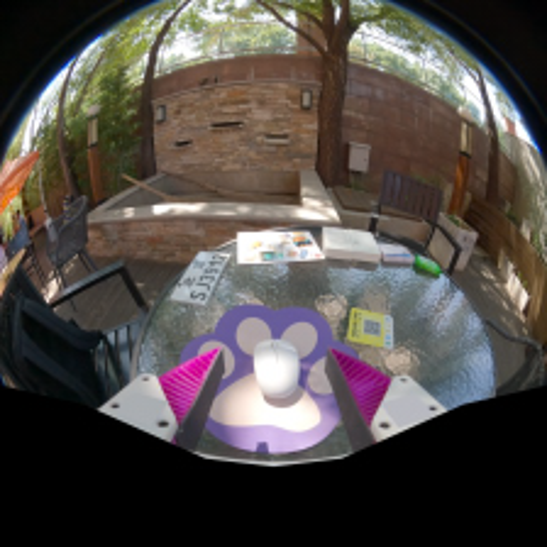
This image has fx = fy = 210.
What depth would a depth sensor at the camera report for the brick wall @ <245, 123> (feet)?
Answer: 8.1
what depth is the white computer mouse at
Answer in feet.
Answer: 0.8
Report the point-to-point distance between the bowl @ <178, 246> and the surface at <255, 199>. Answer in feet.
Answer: not in view
